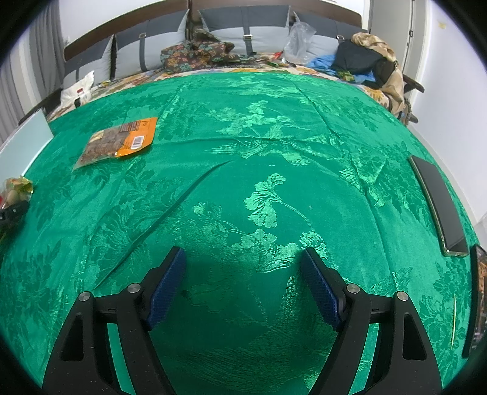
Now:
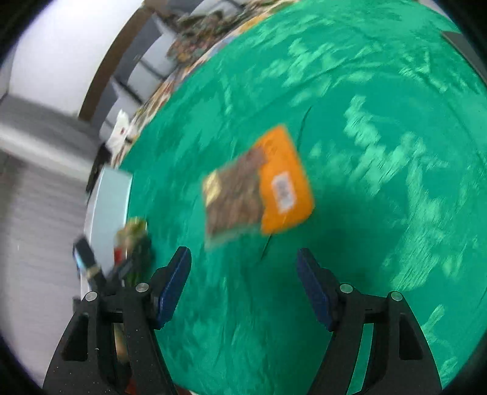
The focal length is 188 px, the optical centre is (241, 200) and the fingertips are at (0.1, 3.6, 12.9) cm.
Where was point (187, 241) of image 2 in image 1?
[51, 230]
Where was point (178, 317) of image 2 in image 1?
[18, 300]
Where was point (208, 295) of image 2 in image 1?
[44, 295]
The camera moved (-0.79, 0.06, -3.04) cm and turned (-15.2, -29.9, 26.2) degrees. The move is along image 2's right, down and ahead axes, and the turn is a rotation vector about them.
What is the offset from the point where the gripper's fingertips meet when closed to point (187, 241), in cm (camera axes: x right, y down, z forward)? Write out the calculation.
In image 1: (51, 230)
Lens distortion: too large to triangulate
Estimated depth ≈ 21.0 cm
Right of the camera ≈ -6.3 cm
Down from the camera ≈ 4.8 cm
Offset = (right, down, depth) − fingertips = (-6.3, 4.8, 21.0) − (0.1, 3.6, 12.9) = (-6.4, 1.2, 8.1) cm
Would closing now pinch that exact spot? no
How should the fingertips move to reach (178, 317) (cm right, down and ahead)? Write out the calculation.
In image 1: (18, 300)
Lens distortion: too large to triangulate
Estimated depth ≈ 18.7 cm
Right of the camera ≈ -7.7 cm
Down from the camera ≈ 14.3 cm
Offset = (right, down, depth) − fingertips = (-7.7, 14.3, 18.7) − (0.1, 3.6, 12.9) = (-7.8, 10.7, 5.8) cm
Would closing now pinch that exact spot? no
